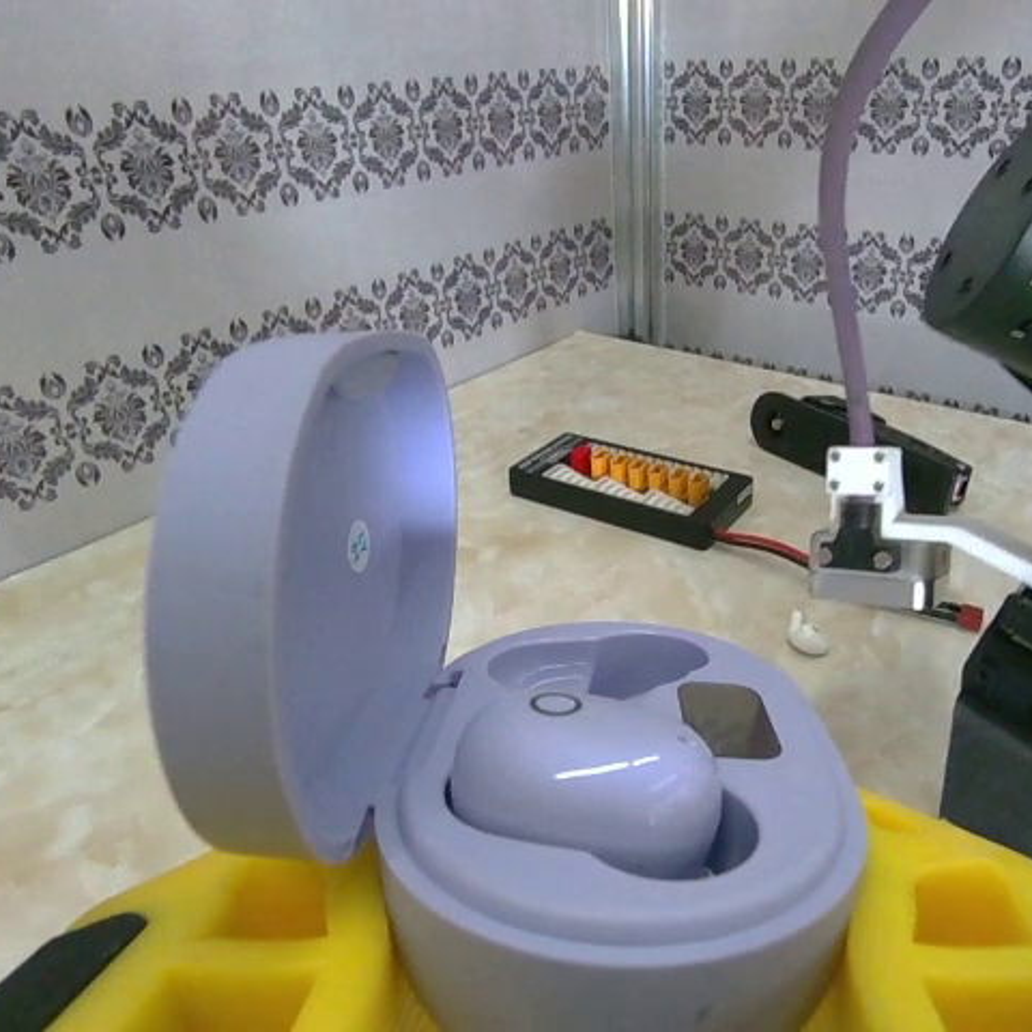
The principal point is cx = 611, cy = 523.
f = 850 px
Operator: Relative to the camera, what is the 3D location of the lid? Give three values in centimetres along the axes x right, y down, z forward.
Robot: [-2.5, 0.6, 6.9]
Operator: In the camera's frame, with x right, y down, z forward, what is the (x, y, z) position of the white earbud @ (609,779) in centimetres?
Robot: [0.0, 1.9, 6.2]
